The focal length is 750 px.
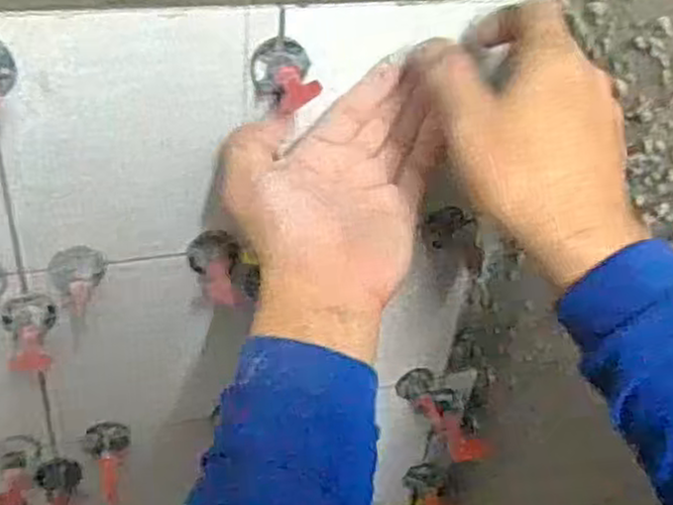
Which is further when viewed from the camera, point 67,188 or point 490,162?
point 67,188

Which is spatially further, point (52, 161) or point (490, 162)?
point (52, 161)

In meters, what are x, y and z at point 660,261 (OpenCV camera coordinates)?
(0.132, 0.004, 0.313)

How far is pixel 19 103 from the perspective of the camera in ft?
1.229

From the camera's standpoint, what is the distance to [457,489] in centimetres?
65.0

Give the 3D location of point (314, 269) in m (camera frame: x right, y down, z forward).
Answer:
(-0.011, 0.008, 0.365)

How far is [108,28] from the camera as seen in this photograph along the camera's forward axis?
1.229 feet

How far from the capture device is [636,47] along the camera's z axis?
407 mm

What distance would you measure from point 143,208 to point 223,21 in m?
0.119

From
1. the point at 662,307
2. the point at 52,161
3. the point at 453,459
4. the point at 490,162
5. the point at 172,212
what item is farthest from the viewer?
the point at 453,459

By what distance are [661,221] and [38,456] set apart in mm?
424

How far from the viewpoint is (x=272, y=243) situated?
36.4 centimetres

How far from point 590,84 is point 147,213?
0.250 m

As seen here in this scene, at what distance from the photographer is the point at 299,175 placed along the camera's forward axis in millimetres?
416

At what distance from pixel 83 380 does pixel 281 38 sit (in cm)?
27.4

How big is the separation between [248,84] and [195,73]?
0.095 feet

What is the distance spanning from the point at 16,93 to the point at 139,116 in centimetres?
6.3

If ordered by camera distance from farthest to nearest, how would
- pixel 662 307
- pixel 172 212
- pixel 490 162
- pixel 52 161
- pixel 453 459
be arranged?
pixel 453 459
pixel 172 212
pixel 52 161
pixel 490 162
pixel 662 307

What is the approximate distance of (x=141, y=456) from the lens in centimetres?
53.9

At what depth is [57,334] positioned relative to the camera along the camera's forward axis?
47.5cm

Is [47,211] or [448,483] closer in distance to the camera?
[47,211]

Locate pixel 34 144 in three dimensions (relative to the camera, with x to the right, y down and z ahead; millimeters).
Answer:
(-159, -57, 390)

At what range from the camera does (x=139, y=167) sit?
421mm
